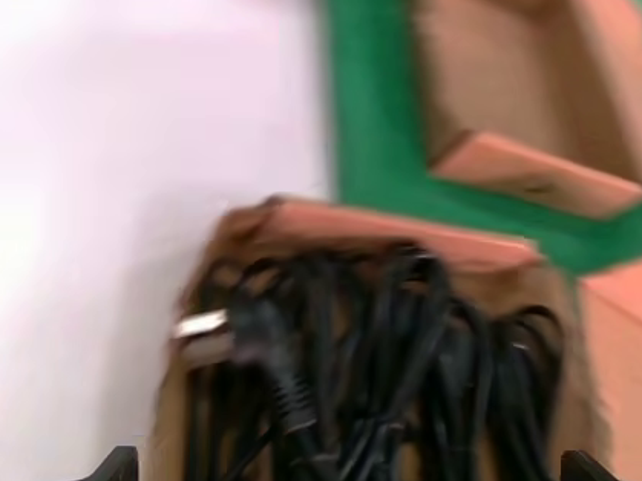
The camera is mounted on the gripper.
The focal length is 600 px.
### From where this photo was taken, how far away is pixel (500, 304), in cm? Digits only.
39.3

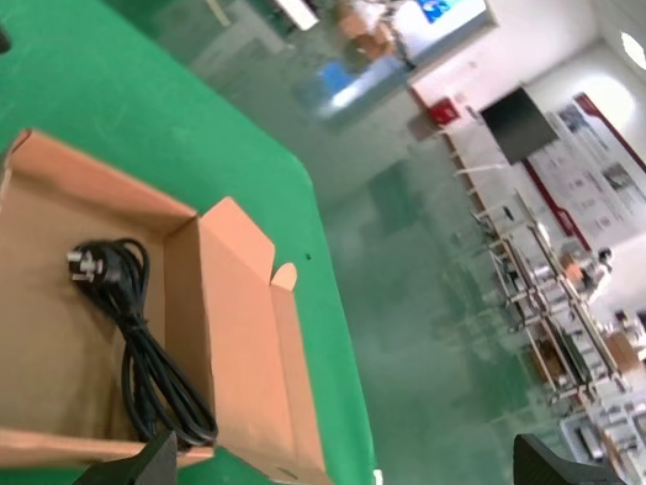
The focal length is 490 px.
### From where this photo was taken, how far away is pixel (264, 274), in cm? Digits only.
63.0

